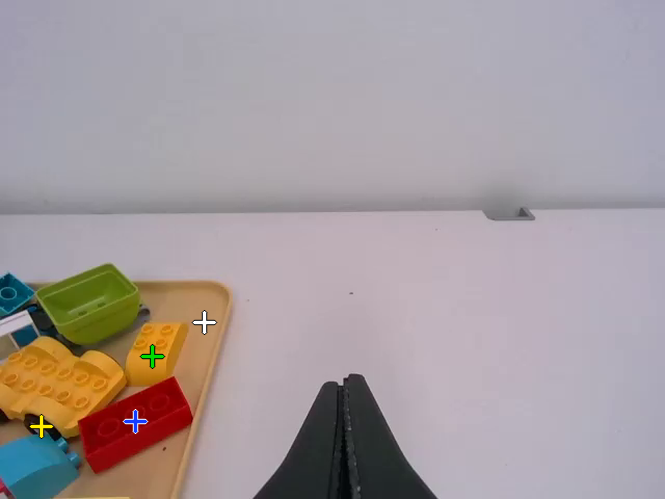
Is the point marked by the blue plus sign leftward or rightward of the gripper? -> Left
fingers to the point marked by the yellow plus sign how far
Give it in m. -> Approximately 0.270 m
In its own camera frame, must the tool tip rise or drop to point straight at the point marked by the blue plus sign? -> Down
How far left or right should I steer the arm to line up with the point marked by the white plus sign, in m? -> 0.129 m to the left
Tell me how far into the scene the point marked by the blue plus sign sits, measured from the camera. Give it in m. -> Approximately 0.267 m
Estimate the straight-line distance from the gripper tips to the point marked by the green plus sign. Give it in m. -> Approximately 0.272 m
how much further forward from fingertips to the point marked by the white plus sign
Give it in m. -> Approximately 0.241 m
